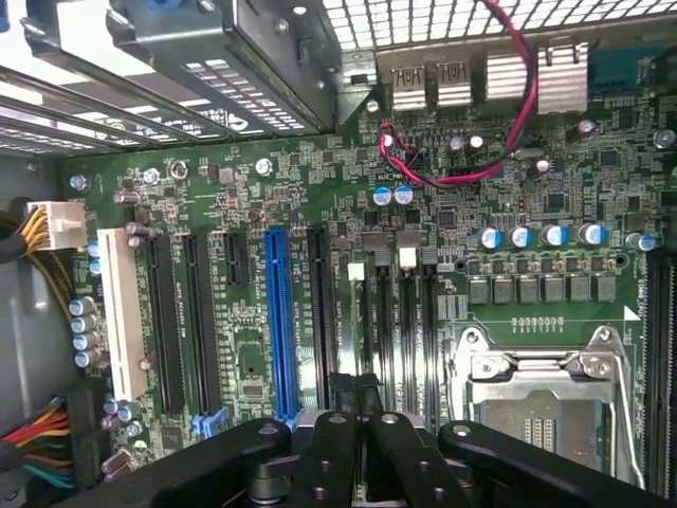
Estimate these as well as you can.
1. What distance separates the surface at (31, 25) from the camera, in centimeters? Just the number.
9.1
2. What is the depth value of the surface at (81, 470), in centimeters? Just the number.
20.6
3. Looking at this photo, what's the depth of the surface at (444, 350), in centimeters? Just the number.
19.2
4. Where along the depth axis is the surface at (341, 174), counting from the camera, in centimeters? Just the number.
19.3
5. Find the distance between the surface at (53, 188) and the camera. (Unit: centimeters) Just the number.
21.7
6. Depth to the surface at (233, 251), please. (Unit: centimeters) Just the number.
19.6
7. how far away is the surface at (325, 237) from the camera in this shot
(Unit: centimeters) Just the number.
19.1
